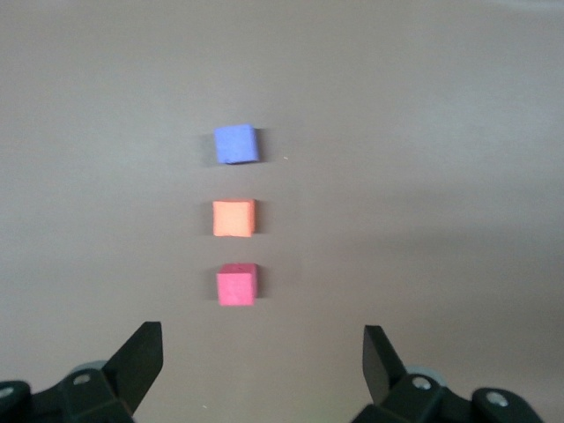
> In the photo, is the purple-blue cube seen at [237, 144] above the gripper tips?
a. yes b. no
a.
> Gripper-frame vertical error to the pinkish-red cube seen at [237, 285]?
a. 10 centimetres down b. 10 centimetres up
a.
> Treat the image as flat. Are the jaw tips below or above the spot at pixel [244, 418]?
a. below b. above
b.
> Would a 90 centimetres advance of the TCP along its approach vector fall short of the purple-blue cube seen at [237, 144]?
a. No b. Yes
a.
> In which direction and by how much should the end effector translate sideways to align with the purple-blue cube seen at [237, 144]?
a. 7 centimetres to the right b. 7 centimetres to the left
b.
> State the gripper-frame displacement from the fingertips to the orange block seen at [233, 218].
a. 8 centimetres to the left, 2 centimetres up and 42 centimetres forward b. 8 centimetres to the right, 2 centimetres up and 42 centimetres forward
a.
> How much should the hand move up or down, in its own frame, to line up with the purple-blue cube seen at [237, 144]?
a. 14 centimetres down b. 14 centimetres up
b.
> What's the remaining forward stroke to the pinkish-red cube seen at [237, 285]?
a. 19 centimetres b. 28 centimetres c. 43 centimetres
c.
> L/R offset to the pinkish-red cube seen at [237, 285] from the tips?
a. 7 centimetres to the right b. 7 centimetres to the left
b.
